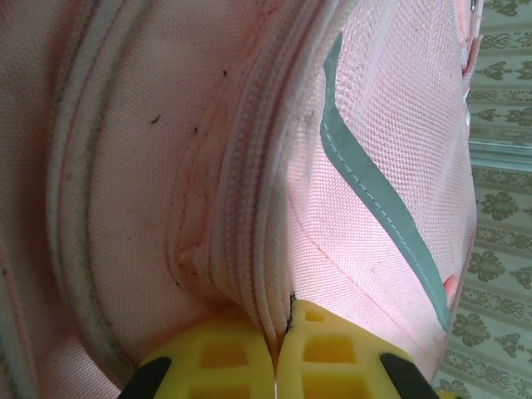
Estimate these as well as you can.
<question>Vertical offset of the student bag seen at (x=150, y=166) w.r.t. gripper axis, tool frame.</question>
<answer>up by 47 mm</answer>
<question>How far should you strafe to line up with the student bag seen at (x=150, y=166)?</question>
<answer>left by 28 mm</answer>
